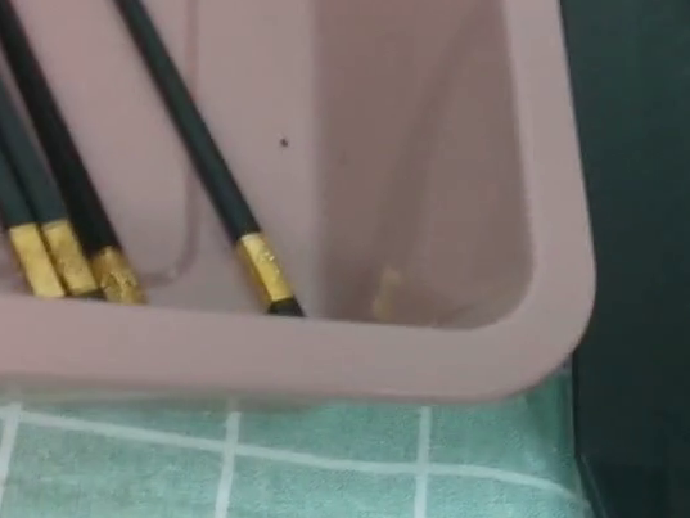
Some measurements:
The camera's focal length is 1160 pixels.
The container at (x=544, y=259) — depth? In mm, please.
220 millimeters.
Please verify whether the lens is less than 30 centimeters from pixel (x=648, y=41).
No.
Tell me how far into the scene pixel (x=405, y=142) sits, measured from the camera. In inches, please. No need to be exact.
11 inches.
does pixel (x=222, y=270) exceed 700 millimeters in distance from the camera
No.
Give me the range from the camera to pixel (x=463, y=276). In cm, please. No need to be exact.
24 centimeters.
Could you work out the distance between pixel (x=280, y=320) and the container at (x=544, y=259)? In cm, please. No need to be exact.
5 centimeters.
